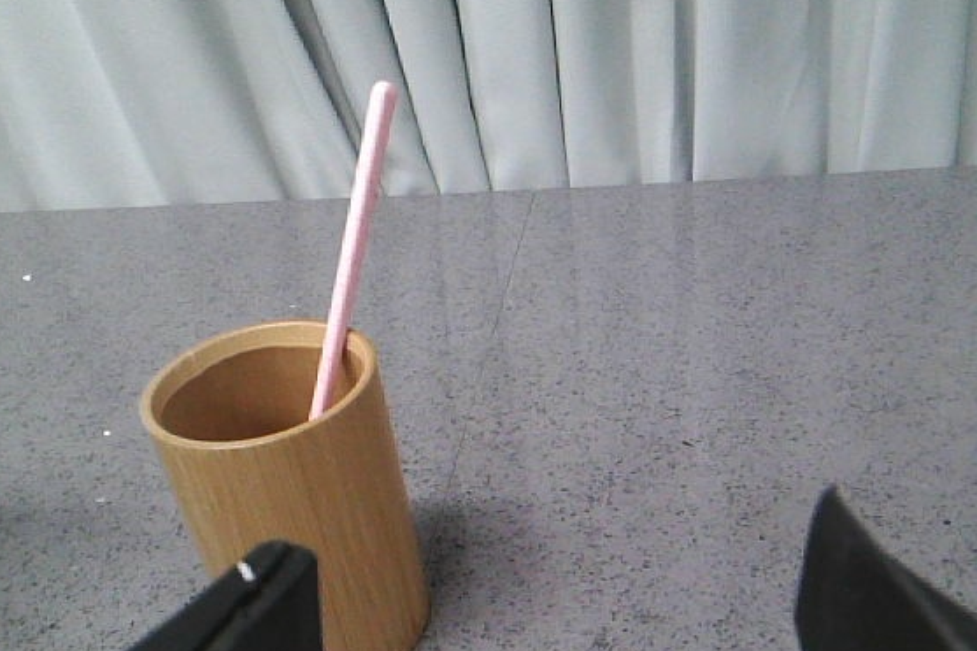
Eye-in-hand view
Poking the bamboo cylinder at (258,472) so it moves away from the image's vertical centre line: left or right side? right
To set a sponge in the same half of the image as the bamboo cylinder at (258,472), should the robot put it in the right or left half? left
